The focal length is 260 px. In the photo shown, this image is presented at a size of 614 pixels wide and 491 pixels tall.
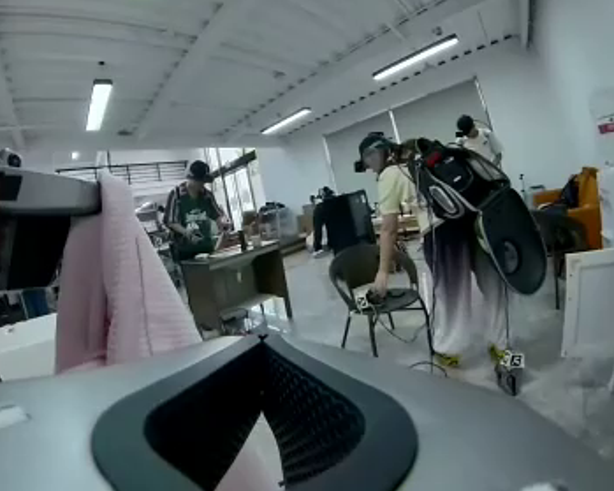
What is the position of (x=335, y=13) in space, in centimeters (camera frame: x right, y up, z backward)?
(35.7, 230.1, -208.1)

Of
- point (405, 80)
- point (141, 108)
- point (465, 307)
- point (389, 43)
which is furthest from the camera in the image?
point (405, 80)

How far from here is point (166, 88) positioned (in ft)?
8.37

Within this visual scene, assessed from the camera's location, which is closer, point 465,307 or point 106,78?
point 465,307

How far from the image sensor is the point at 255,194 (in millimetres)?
4354

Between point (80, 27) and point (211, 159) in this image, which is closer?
point (80, 27)

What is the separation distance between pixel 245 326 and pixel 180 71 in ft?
8.84

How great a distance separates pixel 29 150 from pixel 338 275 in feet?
14.56

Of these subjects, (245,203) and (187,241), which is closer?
(187,241)

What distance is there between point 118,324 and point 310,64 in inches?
148.63

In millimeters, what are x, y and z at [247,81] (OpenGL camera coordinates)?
(-768, 2198, -3084)

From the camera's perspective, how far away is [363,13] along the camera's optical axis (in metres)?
2.14

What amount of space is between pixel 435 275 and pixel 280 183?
3652 mm

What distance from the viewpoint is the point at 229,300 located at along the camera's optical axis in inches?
86.66

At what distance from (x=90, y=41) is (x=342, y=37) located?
267.1 centimetres

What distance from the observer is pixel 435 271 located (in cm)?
127.1

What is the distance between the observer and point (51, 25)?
1061 millimetres

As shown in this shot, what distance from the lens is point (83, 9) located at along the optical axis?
42.80 inches

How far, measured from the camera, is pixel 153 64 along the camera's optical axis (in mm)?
2120

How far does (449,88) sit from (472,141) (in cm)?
198.3

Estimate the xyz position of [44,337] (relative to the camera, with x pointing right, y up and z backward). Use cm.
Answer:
(-143.2, -57.5, -105.3)

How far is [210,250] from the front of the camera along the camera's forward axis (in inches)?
86.76

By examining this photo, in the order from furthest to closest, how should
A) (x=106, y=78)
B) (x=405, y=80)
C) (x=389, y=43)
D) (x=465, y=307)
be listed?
(x=405, y=80), (x=389, y=43), (x=106, y=78), (x=465, y=307)
